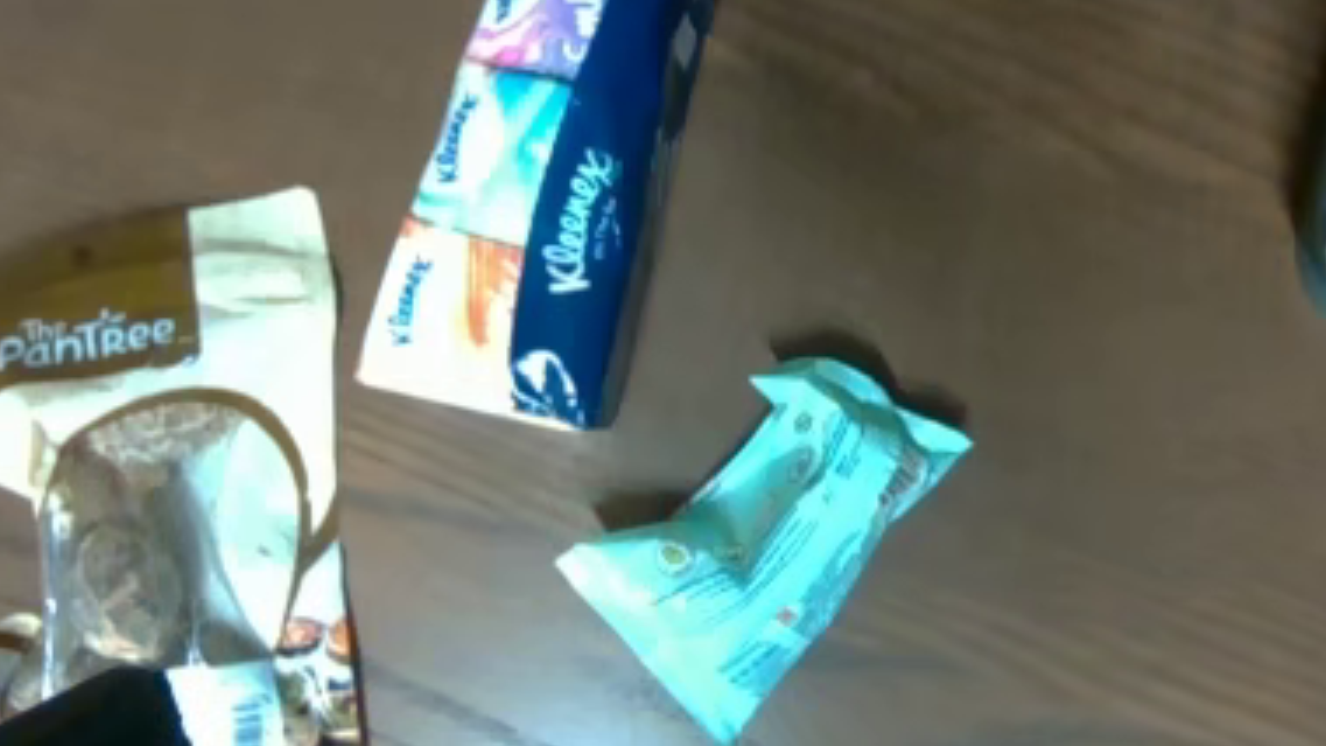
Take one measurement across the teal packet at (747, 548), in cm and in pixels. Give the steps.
Real span ≈ 11.4 cm
Edges: (640, 656), (892, 404)
Apparent span = √((892 - 640)² + (656 - 404)²) = 356 px
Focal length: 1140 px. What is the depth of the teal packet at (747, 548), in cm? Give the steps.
Depth = focal length · real span / apparent span = 1140 · 11.4 / 356 = 36.5 cm
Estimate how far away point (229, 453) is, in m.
0.390
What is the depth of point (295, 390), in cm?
39.6
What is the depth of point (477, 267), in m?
0.348
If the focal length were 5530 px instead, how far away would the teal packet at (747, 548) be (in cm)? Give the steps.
Depth = focal length · real span / apparent span = 5530 · 11.4 / 356 = 177.1 cm
